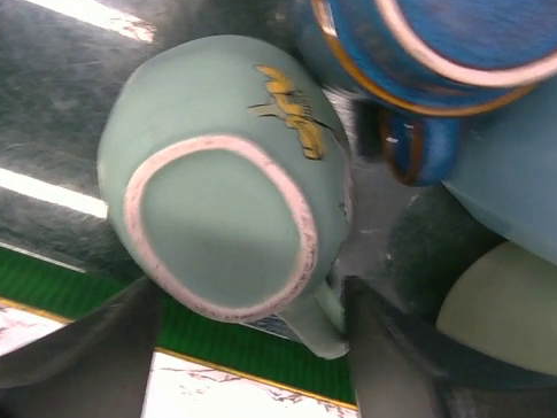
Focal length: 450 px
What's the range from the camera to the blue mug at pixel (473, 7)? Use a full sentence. The camera is separated from the blue mug at pixel (473, 7) by 7.9 centimeters.
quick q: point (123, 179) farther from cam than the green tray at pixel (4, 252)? No
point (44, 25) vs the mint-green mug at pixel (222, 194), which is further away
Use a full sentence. As for point (44, 25) and the mint-green mug at pixel (222, 194), the farther away is point (44, 25).
